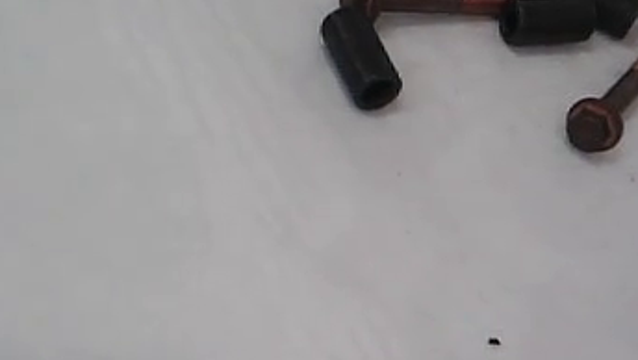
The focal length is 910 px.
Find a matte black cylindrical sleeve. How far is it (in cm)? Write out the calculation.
Location: (353, 43)
Edge pixels: (336, 12), (384, 104)
Size in the image = sqrt((384 - 336)**2 + (104 - 12)**2) = 104 px
Physical size ~ 3.6 cm
Depth = focal length * physical size / size in the image = 910 * 3.6 / 104 = 31.5 cm
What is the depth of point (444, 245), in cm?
30.0
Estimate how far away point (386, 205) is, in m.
0.304
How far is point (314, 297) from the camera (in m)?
0.275
